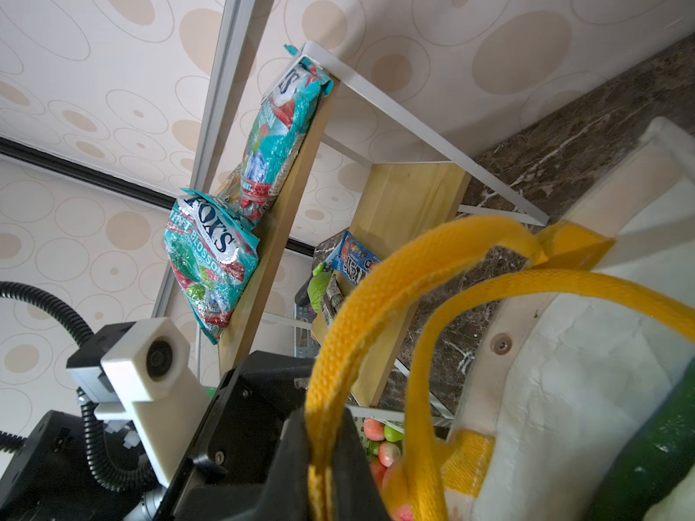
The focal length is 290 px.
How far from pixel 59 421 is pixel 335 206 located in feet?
2.204

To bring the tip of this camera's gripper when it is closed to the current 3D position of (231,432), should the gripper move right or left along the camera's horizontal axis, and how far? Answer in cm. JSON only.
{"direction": "left", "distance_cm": 5.9}

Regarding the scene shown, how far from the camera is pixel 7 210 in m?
0.627

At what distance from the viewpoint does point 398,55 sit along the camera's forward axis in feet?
1.298

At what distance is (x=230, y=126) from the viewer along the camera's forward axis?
0.531 meters

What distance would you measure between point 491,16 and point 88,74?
605 millimetres

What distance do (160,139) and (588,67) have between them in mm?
719

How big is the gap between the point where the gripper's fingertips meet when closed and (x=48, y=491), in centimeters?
17.8

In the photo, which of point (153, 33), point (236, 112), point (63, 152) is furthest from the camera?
point (63, 152)

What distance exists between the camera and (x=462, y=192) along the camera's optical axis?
0.324 meters

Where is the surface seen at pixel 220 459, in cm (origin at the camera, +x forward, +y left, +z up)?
(15.4, 7.0, -10.2)

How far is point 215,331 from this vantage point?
0.316 meters

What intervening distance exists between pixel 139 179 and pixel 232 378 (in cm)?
78.6

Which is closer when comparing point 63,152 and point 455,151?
point 455,151

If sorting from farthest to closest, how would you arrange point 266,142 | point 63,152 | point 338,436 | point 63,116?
1. point 63,152
2. point 63,116
3. point 266,142
4. point 338,436

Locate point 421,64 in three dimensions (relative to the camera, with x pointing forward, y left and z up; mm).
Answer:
(406, -100, 252)

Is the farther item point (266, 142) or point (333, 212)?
point (333, 212)

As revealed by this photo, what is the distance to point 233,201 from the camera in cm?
31.2

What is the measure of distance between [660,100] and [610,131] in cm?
4.3

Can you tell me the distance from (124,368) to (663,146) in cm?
28.8

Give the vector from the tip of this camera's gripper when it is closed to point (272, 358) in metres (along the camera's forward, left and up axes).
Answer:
(0.105, 0.043, -0.014)

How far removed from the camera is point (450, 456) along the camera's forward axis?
0.215m

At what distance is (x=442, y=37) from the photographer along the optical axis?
1.217 feet

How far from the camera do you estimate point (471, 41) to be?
0.373m

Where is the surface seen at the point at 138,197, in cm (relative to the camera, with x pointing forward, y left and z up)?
(77.1, 59.2, 16.8)

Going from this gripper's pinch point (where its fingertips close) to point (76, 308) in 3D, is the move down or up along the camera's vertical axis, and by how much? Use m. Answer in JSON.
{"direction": "down", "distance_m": 0.062}

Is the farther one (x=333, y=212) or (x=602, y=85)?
(x=333, y=212)
